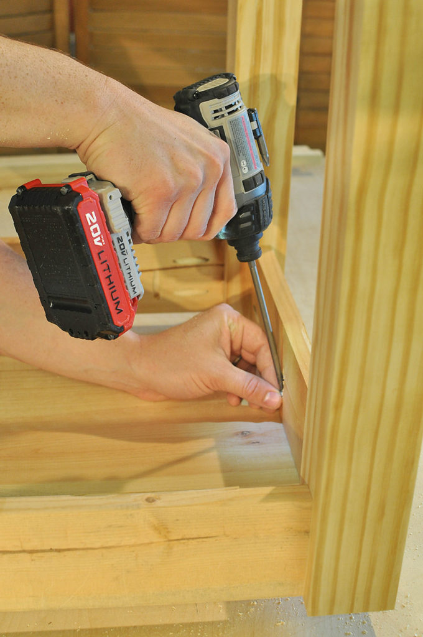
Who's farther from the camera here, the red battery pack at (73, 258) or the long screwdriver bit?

long screwdriver bit

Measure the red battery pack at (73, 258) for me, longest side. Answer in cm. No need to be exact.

11

